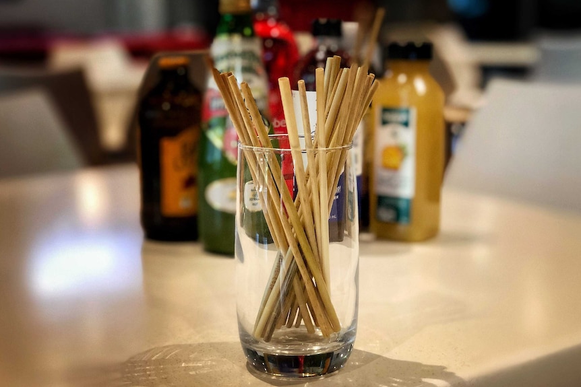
line length the orange juice bottle at [408, 147] to the clear glass tumbler at [296, 258]: 335 millimeters
the brown glass bottle at [169, 154] distance to camera: 991 millimeters
the surface at [184, 127]/the glass rim at [289, 148] farther from lens: The surface at [184, 127]
the bundle of straws at [312, 195] depth value: 682 millimeters
